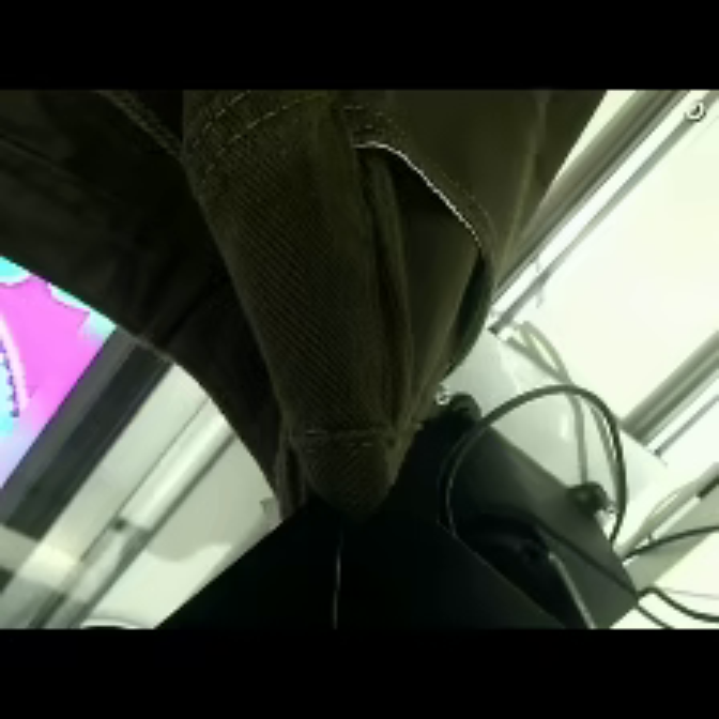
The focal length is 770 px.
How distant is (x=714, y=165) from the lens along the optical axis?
0.367 meters

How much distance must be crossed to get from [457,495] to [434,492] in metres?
0.010

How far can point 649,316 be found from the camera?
0.405 m

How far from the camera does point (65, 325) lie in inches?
15.07

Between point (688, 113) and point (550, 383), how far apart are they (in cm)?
14.6

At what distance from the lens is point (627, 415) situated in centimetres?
43.6

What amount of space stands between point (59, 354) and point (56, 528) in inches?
4.48

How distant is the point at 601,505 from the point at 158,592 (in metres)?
0.270

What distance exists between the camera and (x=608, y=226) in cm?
37.5

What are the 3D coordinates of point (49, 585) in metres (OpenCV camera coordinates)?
(-0.172, 0.129, 0.464)

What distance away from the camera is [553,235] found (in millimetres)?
374

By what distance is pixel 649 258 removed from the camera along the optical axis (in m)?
0.387

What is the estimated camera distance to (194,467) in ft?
1.411

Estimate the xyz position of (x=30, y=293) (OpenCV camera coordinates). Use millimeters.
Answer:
(-147, -38, 372)

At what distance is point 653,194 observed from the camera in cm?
37.0

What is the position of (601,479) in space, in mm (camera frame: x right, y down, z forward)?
(155, 63, 447)

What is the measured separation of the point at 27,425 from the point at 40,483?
0.038 m

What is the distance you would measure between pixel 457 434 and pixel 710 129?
0.186 m
